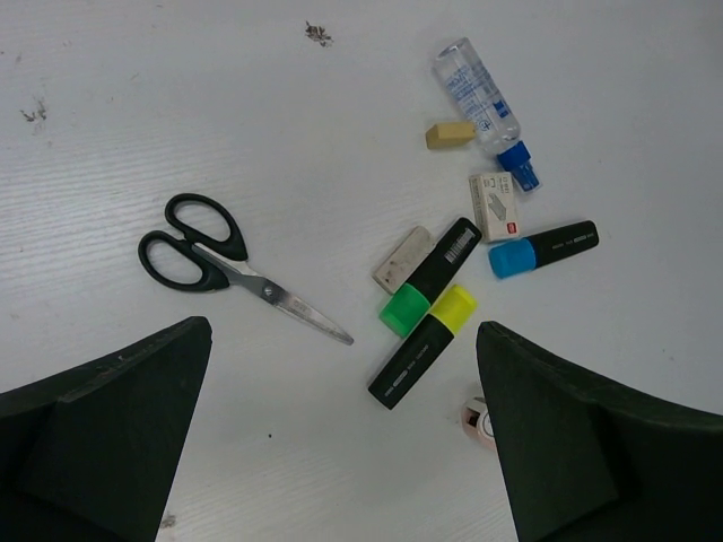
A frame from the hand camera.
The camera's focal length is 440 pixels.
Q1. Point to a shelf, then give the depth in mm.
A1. can't see any shelf

Q2. At which pixel can you see a beige eraser, and how far away, in mm?
A2. column 449, row 134, 331 millimeters

